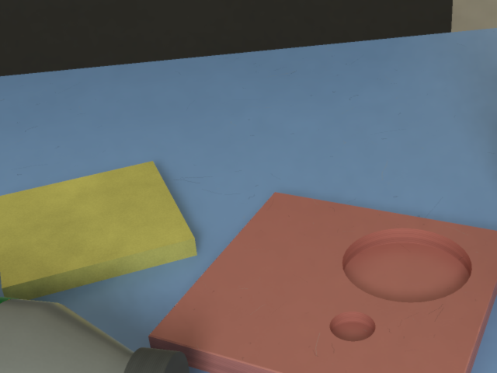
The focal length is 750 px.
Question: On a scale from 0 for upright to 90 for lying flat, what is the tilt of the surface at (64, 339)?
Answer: 66 degrees

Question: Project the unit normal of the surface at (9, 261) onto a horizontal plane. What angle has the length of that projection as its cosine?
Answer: 90 degrees

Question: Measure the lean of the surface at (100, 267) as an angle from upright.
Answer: 1 degree

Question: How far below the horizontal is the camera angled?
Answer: 29 degrees

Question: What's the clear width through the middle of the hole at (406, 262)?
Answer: 5cm

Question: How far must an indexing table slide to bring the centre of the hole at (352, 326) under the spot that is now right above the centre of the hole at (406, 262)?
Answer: 5cm

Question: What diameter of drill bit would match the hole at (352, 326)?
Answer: 2cm

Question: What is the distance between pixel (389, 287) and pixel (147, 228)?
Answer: 12cm

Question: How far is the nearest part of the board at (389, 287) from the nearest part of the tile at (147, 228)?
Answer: 2cm

